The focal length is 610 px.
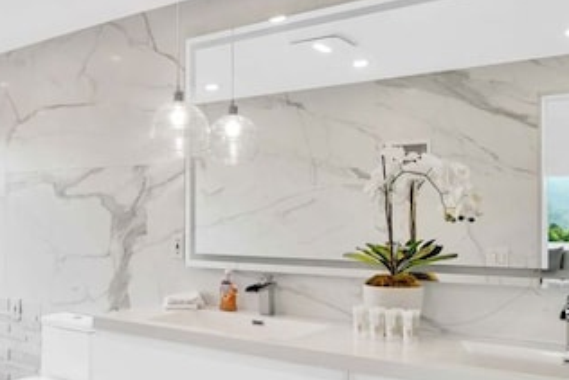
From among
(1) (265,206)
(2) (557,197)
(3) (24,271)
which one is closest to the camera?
(2) (557,197)

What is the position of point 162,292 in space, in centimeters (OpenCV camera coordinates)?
(-68, 57, 334)

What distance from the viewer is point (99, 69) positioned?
360 centimetres

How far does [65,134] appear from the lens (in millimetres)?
3758

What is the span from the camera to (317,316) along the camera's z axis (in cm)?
286

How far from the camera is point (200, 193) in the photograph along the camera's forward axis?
321cm

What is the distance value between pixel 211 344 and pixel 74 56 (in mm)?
2236

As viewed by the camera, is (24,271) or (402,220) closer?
(402,220)

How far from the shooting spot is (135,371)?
2.60 metres

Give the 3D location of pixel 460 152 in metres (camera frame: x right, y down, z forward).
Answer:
(0.68, -0.15, 2.58)

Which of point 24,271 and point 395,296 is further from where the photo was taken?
point 24,271

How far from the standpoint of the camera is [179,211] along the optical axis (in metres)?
3.29

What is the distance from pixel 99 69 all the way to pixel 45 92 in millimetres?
541

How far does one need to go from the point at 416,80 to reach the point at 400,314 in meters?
0.97

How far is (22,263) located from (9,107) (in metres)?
1.11

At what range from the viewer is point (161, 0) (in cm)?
324

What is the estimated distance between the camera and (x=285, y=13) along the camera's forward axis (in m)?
2.99

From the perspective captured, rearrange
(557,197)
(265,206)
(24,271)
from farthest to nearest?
1. (24,271)
2. (265,206)
3. (557,197)

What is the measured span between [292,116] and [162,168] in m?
0.85

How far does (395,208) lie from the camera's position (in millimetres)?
2680

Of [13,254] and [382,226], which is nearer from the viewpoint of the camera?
[382,226]

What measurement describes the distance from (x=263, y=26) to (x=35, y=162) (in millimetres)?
1919

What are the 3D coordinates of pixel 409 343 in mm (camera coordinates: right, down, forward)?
(445, 560, 2356)
